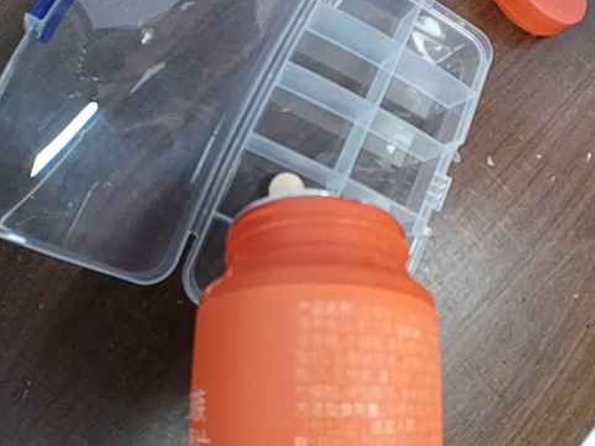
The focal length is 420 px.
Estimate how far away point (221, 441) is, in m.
0.066
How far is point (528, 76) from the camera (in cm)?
15.3
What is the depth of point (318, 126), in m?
0.130
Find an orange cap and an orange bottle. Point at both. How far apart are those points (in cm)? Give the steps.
Orange cap: at (543, 3), depth ≈ 13.3 cm
Orange bottle: at (317, 413), depth ≈ 6.3 cm
Gap across the image ≈ 17.3 cm
Depth gap = 13.3 - 6.3 = 7.0 cm
Total distance = sqrt(gap across the image^2 + depth gap^2) = sqrt(17.3^2 + 7.0^2) = 18.7 cm
